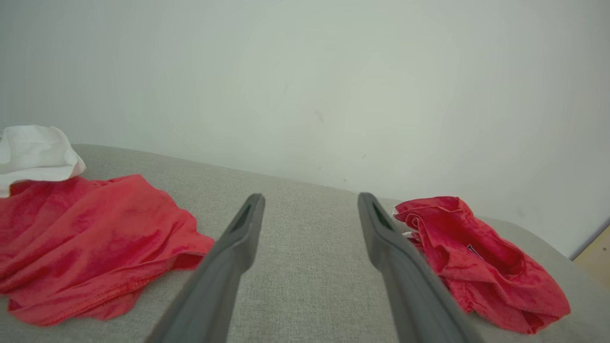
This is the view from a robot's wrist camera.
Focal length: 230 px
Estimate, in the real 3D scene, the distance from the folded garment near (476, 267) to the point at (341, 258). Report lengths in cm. 13.1 centimetres
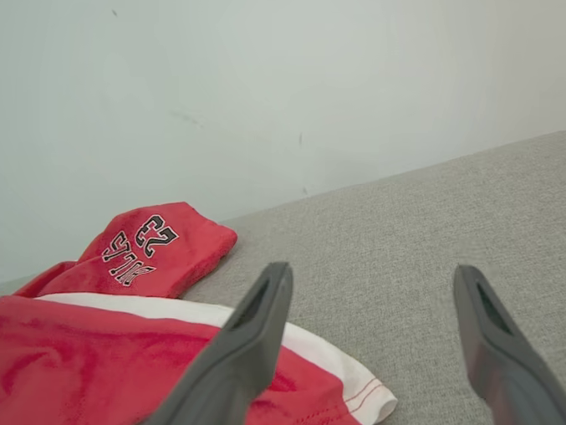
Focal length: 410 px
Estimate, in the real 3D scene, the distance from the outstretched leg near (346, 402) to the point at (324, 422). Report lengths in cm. 1.3 centimetres
